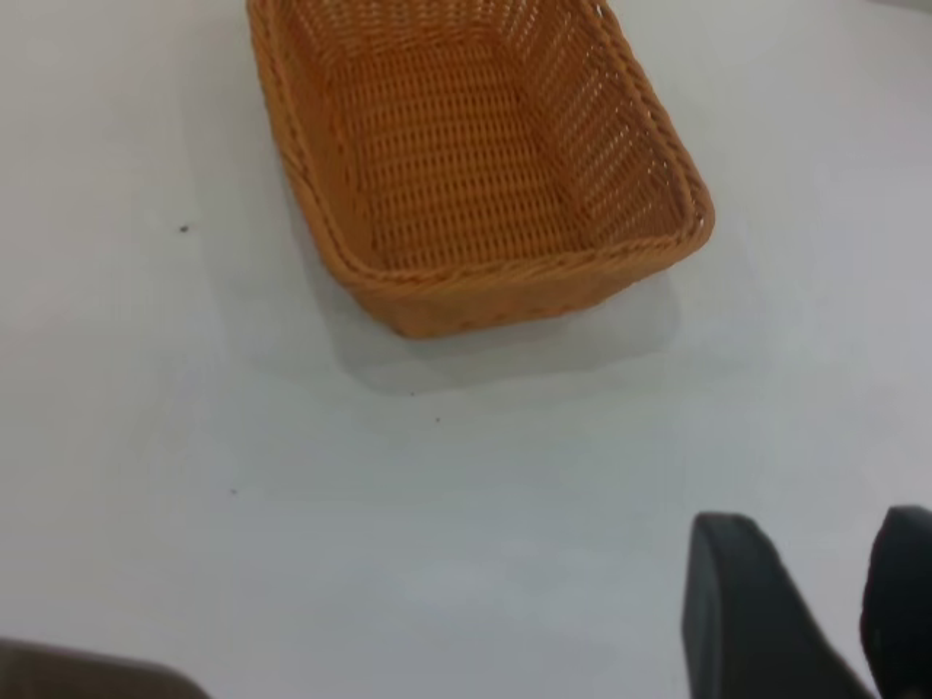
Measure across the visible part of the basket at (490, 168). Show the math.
Actual size ~ 20.1 cm
Opposite edges: (289, 178), (664, 112)
Apparent size = sqrt((664 - 289)**2 + (178 - 112)**2) = 381 px
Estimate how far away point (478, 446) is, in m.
0.47
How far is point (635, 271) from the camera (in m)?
0.43
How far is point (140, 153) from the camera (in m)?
0.56
